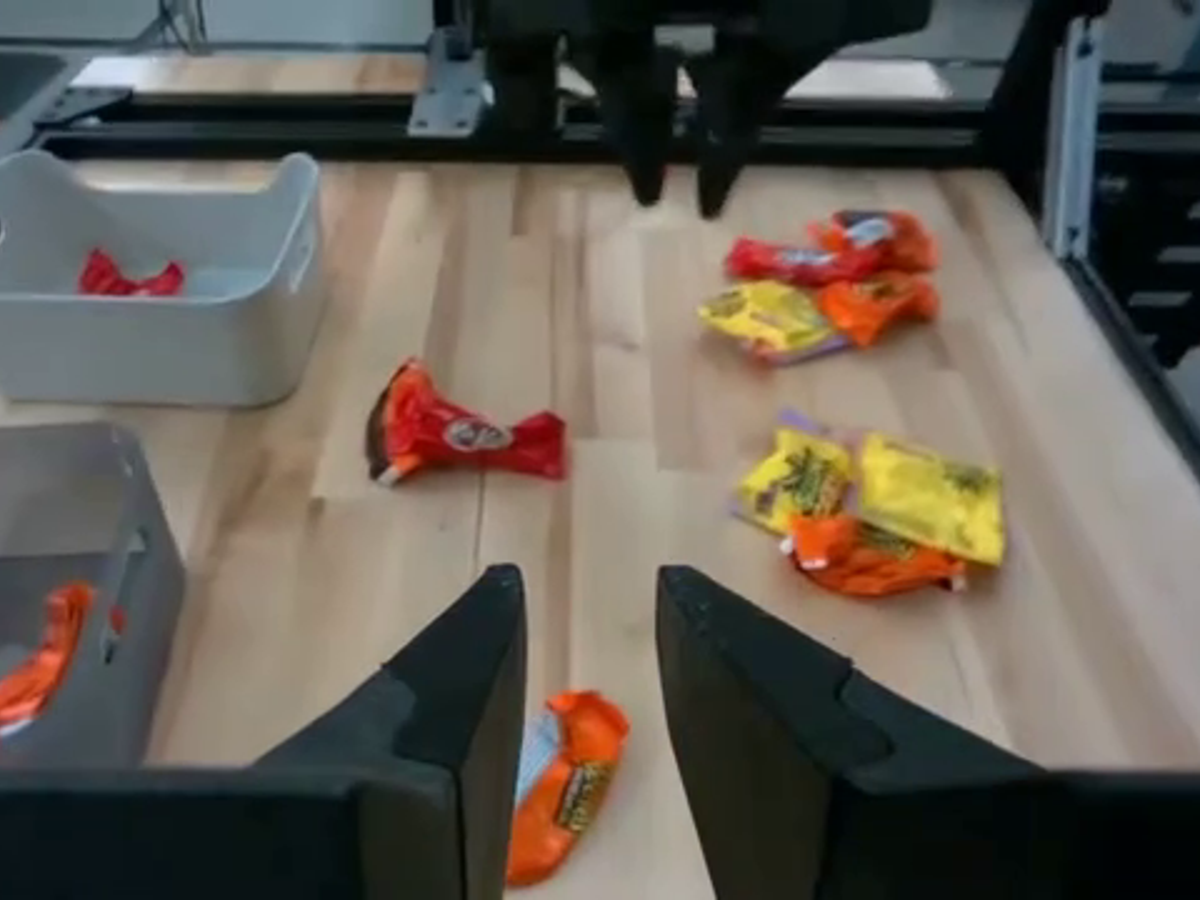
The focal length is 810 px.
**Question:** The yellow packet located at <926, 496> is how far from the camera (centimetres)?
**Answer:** 38.9

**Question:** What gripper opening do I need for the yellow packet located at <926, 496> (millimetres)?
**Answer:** 67

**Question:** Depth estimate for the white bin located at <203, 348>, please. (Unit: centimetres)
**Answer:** 40.8

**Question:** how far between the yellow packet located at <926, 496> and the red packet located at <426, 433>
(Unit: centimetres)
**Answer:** 24.5

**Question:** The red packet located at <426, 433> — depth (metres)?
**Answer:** 0.404

